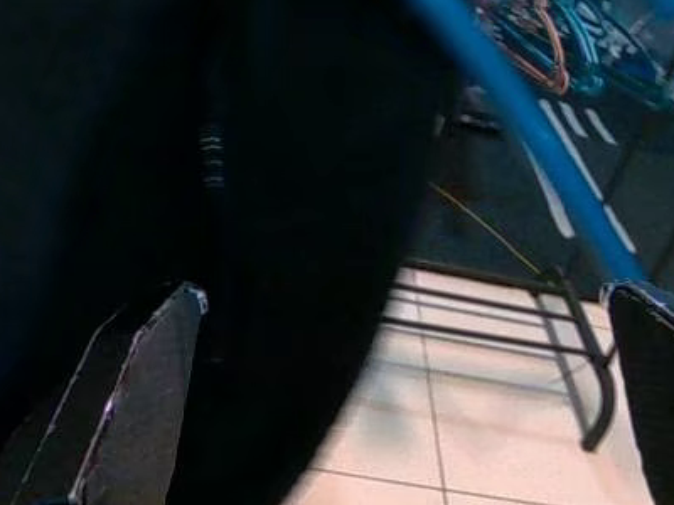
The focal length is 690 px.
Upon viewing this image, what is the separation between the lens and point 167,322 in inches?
3.72

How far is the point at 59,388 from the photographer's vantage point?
0.262ft

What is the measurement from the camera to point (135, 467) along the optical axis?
81 millimetres

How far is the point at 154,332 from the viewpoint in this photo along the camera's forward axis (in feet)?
0.298

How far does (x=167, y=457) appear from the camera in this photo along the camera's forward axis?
0.305ft

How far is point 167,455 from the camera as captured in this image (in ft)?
0.305

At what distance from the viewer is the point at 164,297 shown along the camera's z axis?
0.317 feet

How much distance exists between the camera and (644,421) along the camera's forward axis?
9.5 cm

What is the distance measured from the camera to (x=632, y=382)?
10.0cm
